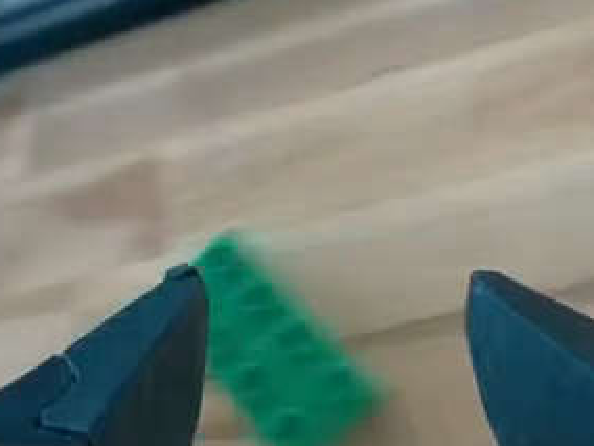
depth of the spot at pixel (226, 325) ... 0.183 meters.
depth reading for the spot at pixel (145, 172) ... 0.241 meters.
deeper object, the spot at pixel (32, 30) vs the spot at pixel (95, 340) ... The spot at pixel (32, 30).
the spot at pixel (295, 185) distance from the spot at pixel (226, 325) ... 0.060 meters.
sensor-to-spot at pixel (47, 91) distance ... 0.266 meters.
